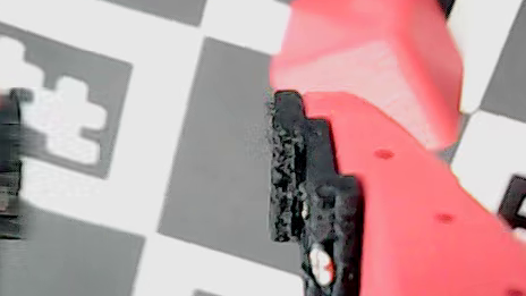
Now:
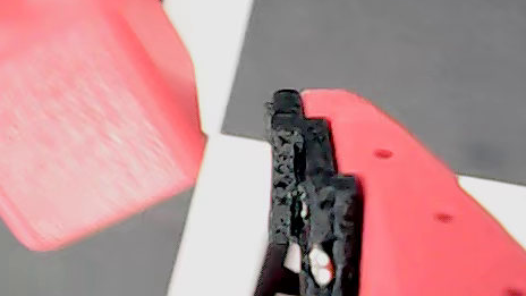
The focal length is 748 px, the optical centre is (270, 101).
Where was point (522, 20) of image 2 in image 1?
out of view
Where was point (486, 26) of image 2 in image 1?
out of view
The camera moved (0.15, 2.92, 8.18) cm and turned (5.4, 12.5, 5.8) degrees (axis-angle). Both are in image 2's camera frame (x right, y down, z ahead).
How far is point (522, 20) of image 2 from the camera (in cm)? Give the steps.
In image 1: out of view, so can't triangulate
Estimated depth ~ 14.8 cm
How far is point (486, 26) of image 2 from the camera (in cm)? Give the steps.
In image 1: out of view, so can't triangulate
Estimated depth ~ 14.9 cm
